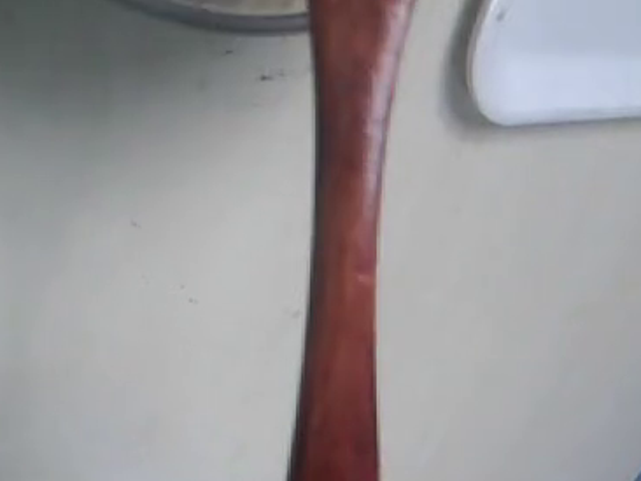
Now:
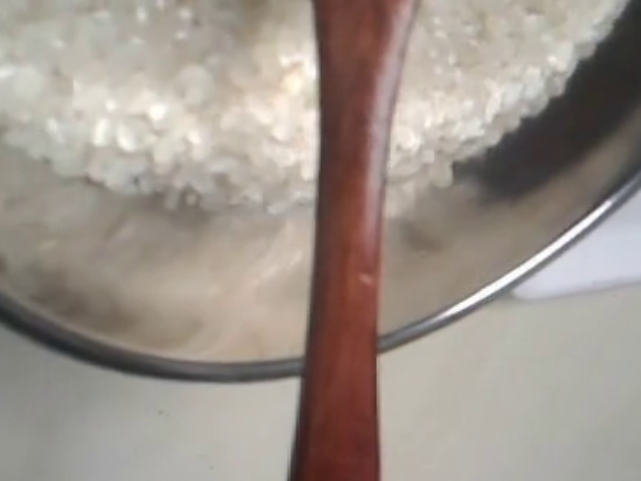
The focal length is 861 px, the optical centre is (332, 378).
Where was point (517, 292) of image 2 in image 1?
[491, 113]
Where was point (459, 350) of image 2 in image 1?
[438, 187]
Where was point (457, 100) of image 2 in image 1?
out of view
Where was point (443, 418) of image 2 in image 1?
[427, 270]
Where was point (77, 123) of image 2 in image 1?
out of view
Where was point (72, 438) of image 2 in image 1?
[51, 241]
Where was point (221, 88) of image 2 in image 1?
out of view
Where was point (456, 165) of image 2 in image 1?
out of view
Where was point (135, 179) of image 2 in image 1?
out of view
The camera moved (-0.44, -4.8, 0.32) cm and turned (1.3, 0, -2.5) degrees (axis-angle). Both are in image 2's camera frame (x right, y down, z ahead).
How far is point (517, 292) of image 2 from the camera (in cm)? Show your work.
In image 1: (491, 113)
Lens distortion: small
Corrected for the turn = (491, 113) rotated by (-1.3, 0, 2.5) degrees = (501, 141)
Shift in y = 141 − 292 = -151 px
Pixels from centre = 141 − 378 = -237 px
Depth = (focal length × move down − pixels from centre × move ahead) / shift = (861 × (-4.8) − (-237) × 0.32) / (-151) = (-4132.8 − (-75.84)) / (-151) = -4056.96 / (-151) = 26.9 cm
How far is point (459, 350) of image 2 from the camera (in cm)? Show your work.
In image 1: (438, 187)
Lens distortion: small
Corrected for the turn = (438, 187) rotated by (-1.3, 0, 2.5) degrees = (445, 212)
Shift in y = 212 − 350 = -138 px
Pixels from centre = 212 − 378 = -166 px
Depth = (focal length × move down − pixels from centre × move ahead) / shift = (861 × (-4.8) − (-166) × 0.32) / (-138) = (-4132.8 − (-53.12)) / (-138) = -4079.68 / (-138) = 29.6 cm
